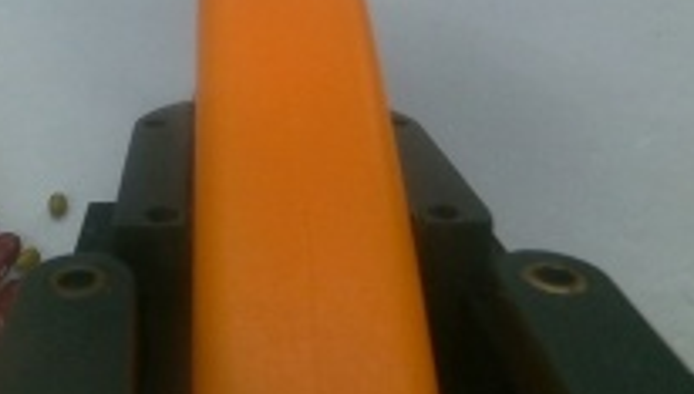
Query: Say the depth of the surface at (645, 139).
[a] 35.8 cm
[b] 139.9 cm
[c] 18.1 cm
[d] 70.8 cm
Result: [c] 18.1 cm
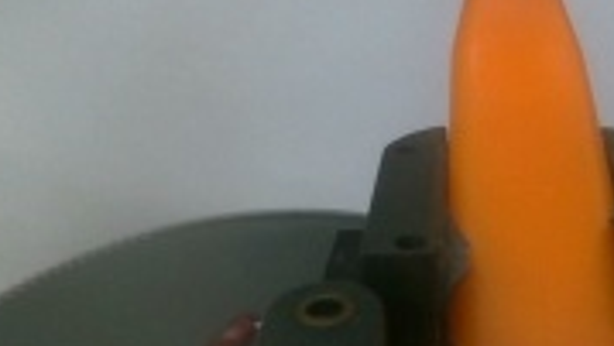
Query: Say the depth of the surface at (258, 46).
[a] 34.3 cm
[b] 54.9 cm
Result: [a] 34.3 cm
